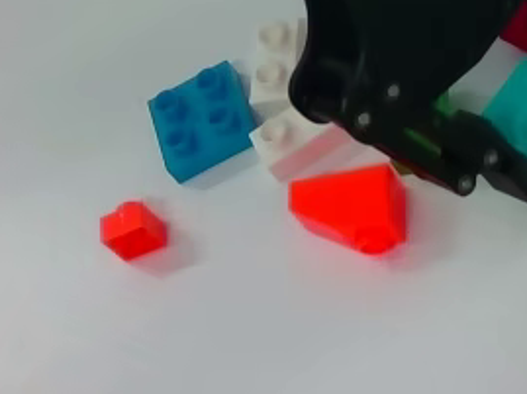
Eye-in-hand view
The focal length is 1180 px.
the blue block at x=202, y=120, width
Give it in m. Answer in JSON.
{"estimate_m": 0.032}

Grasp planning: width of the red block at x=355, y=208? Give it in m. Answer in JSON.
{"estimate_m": 0.021}

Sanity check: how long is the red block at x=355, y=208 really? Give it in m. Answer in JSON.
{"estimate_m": 0.033}

